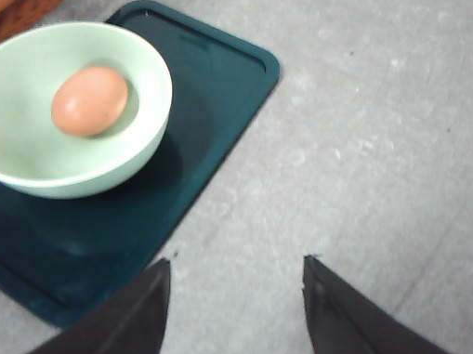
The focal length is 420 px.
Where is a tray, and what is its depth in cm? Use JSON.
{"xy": [59, 255], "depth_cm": 27.5}
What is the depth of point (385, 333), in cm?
8.3
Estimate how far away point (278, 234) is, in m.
0.292
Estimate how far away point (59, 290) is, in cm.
26.4
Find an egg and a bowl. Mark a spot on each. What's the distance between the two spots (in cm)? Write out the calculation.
Egg: at (89, 103), depth ≈ 29.3 cm
Bowl: at (4, 131), depth ≈ 29.3 cm
Offset across the image ≈ 6.2 cm
Depth offset = 29.3 - 29.3 = 0.0 cm
Distance = √(offset across the image² + depth offset²) = √(6.2² + 0.0²) = 6.2 cm
